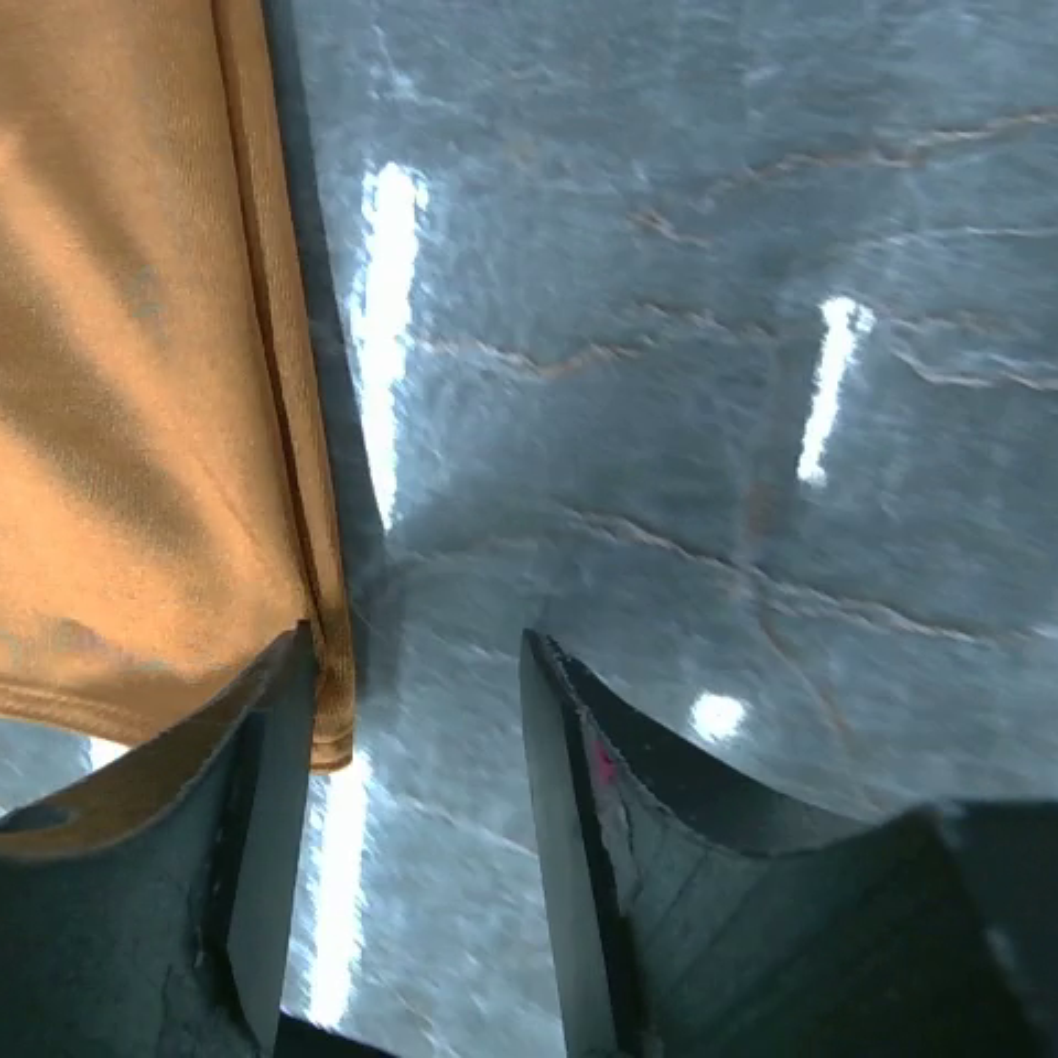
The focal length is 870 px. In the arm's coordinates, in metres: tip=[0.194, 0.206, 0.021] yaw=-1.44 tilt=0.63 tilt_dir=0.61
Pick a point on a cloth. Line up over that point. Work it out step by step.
Cloth: pixel (27, 468)
Where the gripper would land: (438, 623)
Error right in the picture ≈ -0.083 m
Error up in the picture ≈ 0.026 m
Picture right, in the arm's axes = (cos(yaw), sin(yaw)) = (cos(-1.44), sin(-1.44)) = (0.130, -0.991)
Picture up, in the arm's axes = (-sin(yaw), cos(yaw)) = (0.991, 0.130)
Move = error right × picture right + error up × picture up = -0.083 × (0.130, -0.991) + 0.026 × (0.991, 0.130) = (0.015, 0.086) m
Goal = tip + move = (0.194, 0.206) + (0.015, 0.086) = (0.209, 0.292) m
Length of the move = √(0.015² + 0.086²) = 0.087 m
Lined up to begin with (within 0.02 m)? 0.087 ≥ 0.02, so no
